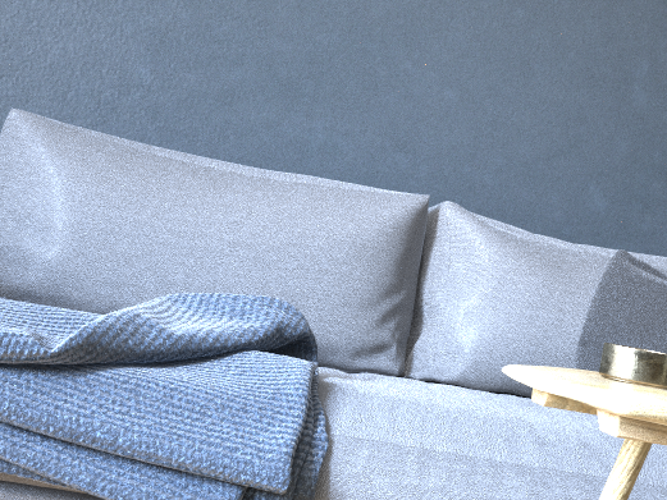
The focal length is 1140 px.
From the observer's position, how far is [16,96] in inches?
98.2

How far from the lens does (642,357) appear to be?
108 cm

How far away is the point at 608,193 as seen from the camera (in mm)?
2700

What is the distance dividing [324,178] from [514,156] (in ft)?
1.49

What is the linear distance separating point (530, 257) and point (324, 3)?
0.78 m

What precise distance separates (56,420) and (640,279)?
3.93 feet

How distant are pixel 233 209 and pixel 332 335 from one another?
1.02ft

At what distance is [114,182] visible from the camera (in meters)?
2.16

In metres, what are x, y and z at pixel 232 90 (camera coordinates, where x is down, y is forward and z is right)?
(-0.36, 2.56, -0.23)

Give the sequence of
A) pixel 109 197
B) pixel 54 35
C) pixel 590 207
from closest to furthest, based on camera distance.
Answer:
pixel 109 197 < pixel 54 35 < pixel 590 207

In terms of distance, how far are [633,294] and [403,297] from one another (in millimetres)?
458

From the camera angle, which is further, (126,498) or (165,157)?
(165,157)

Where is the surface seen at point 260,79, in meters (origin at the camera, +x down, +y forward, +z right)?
(-0.38, 2.57, -0.16)

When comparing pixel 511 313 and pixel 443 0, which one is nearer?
pixel 511 313

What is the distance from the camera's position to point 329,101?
260 cm

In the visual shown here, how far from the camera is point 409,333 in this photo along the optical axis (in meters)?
2.37

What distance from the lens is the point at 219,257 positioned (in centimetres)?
216

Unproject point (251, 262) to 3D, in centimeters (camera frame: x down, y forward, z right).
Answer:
(2, 217, -16)

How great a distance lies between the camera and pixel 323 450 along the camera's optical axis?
5.36 feet

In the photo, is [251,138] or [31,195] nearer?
[31,195]

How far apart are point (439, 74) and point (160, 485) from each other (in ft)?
4.60

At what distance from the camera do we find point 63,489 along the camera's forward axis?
5.24 feet

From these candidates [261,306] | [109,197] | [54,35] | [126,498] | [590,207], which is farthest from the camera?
[590,207]
